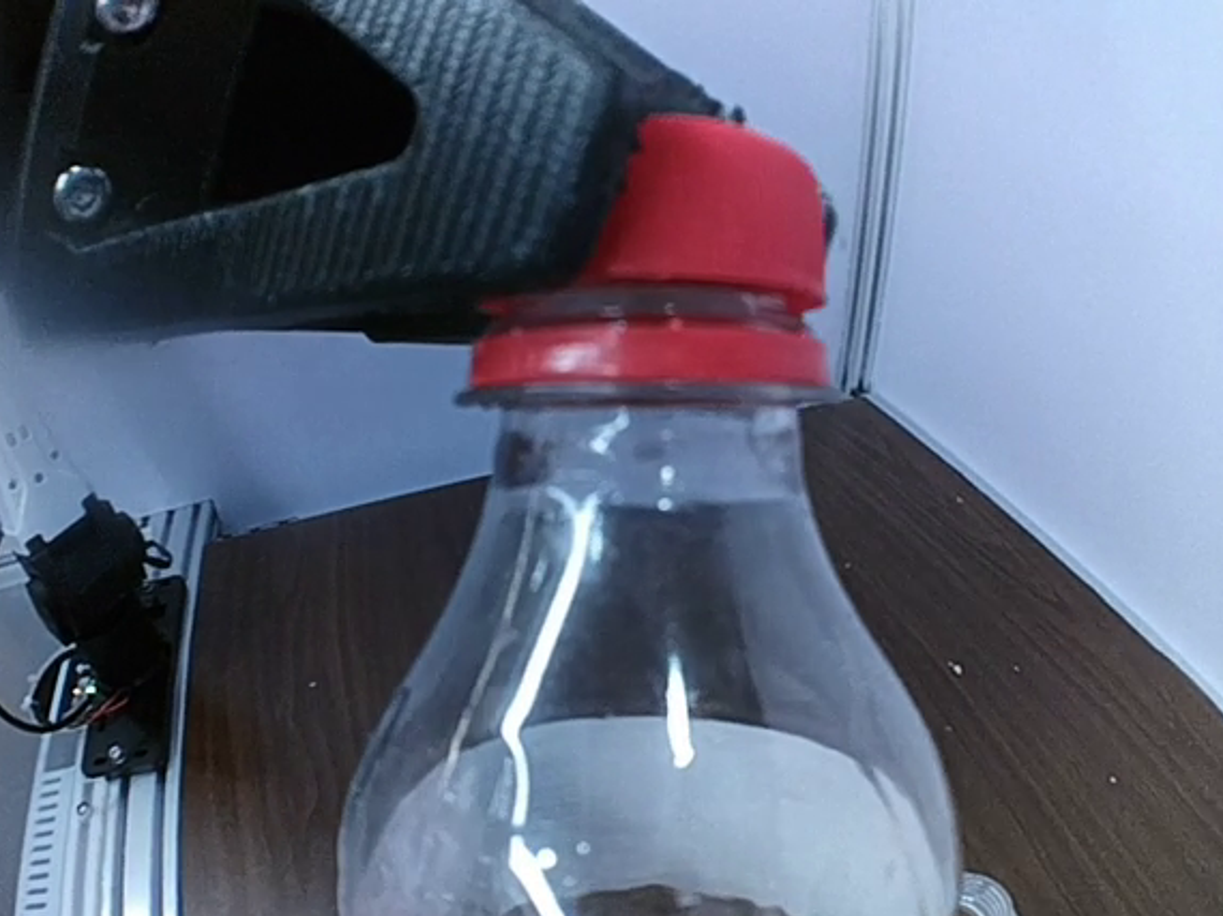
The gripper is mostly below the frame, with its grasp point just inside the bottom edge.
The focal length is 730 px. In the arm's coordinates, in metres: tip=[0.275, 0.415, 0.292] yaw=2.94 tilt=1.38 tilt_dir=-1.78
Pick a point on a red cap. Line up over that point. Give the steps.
Red cap: at (721, 204)
Where the gripper would land: (655, 900)
Offset right in the image ≈ 0.004 m
Offset up in the image ≈ 0.008 m
Image right, in the arm's axes = (cos(yaw), sin(yaw)) = (cos(2.94), sin(2.94)) = (-0.980, 0.200)
Image up, in the arm's axes = (-sin(yaw), cos(yaw)) = (-0.200, -0.980)
Move = offset right · image right + offset up · image up = 0.004 · (-0.980, 0.200) + 0.008 · (-0.200, -0.980) = (-0.006, -0.007) m
New position = tip + move = (0.275, 0.415) + (-0.006, -0.007) = (0.269, 0.408) m
Distance to move = √((-0.006)² + (-0.007)²) = 0.009 m
Lined up before the move (within 0.02 m)? 0.009 < 0.02, so yes
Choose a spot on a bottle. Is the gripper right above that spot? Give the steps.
Bottle: at (649, 803)
Where the gripper would land: (655, 900)
Offset right in the image ≈ -0.002 m
Offset up in the image ≈ -0.013 m, ignoring height (the point only appears above the landing spot because of the viewpoint)
Image right, in the arm's axes = (cos(yaw), sin(yaw)) = (cos(2.94), sin(2.94)) = (-0.980, 0.200)
Image up, in the arm's axes = (-sin(yaw), cos(yaw)) = (-0.200, -0.980)
Move = offset right · image right + offset up · image up = -0.002 · (-0.980, 0.200) + (-0.013) · (-0.200, -0.980) = (0.005, 0.012) m
New position = tip + move = (0.275, 0.415) + (0.005, 0.012) = (0.280, 0.427) m
Distance to move = √(0.005² + 0.012²) = 0.013 m
Lined up (within 0.02 m)? 0.013 < 0.02, so yes
